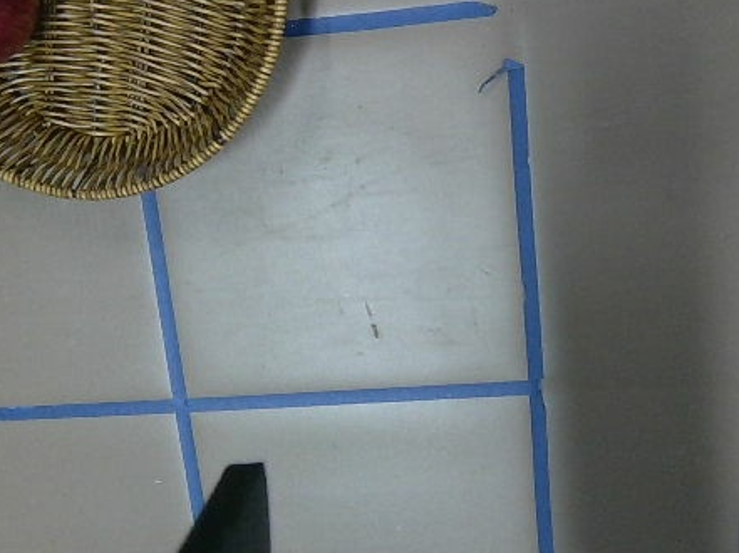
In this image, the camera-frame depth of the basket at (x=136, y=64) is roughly 472 mm.
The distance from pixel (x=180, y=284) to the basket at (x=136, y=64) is 138 mm.
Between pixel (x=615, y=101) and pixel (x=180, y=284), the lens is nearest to pixel (x=615, y=101).
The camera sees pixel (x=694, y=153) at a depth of 438 mm.
